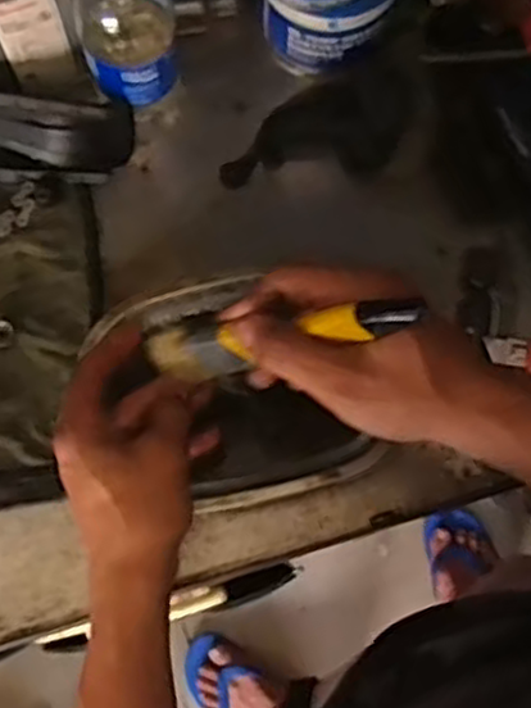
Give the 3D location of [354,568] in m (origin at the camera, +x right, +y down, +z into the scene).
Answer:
(0.141, 0.340, 1.419)

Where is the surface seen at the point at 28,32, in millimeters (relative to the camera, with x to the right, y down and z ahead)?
(-153, -207, 579)

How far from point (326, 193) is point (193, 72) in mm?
137

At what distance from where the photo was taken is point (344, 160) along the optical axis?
2.124 feet

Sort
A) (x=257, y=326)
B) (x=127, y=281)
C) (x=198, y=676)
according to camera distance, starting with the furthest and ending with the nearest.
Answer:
(x=198, y=676)
(x=127, y=281)
(x=257, y=326)

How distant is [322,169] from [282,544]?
10.63 inches

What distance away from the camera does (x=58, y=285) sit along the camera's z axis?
2.079ft

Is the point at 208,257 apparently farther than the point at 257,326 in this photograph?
Yes

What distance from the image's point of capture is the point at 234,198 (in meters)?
0.660

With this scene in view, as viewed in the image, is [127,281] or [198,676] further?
[198,676]

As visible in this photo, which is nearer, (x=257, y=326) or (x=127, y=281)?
(x=257, y=326)

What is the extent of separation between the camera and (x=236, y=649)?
1389mm

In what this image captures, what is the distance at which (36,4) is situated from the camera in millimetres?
566

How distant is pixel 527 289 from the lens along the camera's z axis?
63.7cm

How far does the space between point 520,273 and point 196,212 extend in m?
0.237

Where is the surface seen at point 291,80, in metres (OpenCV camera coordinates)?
(0.020, -0.208, 0.682)

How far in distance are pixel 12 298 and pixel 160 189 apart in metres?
0.133

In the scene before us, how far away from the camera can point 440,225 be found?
0.632 m

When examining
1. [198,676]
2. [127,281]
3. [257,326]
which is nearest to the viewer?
[257,326]

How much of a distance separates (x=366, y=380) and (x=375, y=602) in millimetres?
1063

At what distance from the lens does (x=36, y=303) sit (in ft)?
2.078

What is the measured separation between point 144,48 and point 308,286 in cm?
29.0

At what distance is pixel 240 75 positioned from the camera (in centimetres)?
68.0
